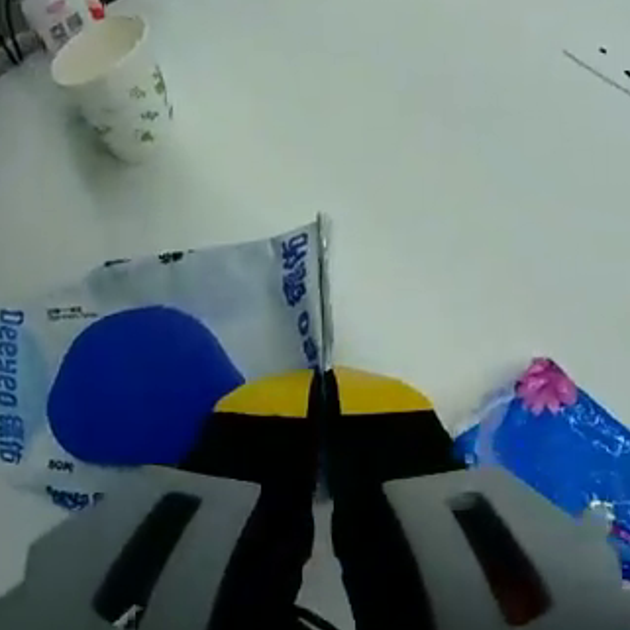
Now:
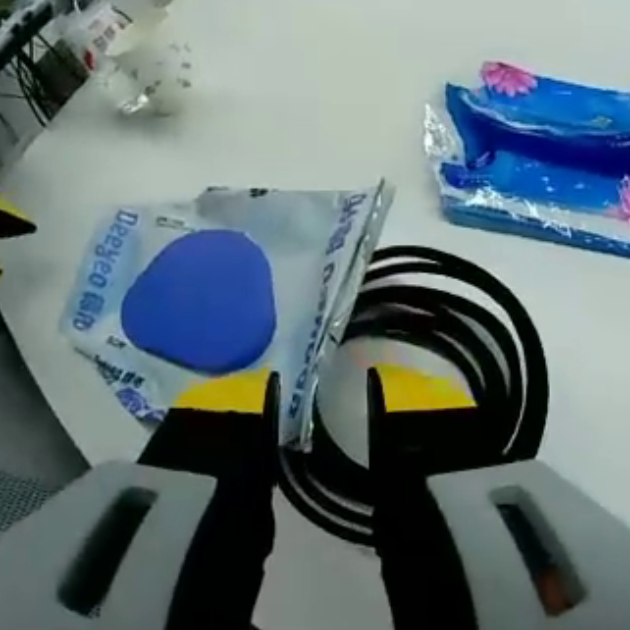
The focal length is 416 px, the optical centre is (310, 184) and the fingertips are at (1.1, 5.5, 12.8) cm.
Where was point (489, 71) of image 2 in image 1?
[533, 373]
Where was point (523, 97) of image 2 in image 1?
[546, 421]
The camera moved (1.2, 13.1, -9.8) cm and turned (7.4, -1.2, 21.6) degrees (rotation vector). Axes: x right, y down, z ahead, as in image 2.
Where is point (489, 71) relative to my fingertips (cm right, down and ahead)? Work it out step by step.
Same point in image 1: (533, 373)
Lens distortion: too large to triangulate
Estimated depth ≈ 23.0 cm
Right of the camera ≈ 10.9 cm
Down from the camera ≈ -6.9 cm
Offset = (right, down, depth) - fingertips = (10.9, -6.9, 23.0) - (1.1, 5.5, 12.8) = (9.8, -12.4, 10.2) cm
Between the fingers? no
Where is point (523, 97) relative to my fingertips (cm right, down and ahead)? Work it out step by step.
Same point in image 1: (546, 421)
Lens distortion: too large to triangulate
Estimated depth ≈ 21.5 cm
Right of the camera ≈ 12.3 cm
Down from the camera ≈ -5.0 cm
Offset = (right, down, depth) - fingertips = (12.3, -5.0, 21.5) - (1.1, 5.5, 12.8) = (11.2, -10.5, 8.7) cm
Between the fingers? no
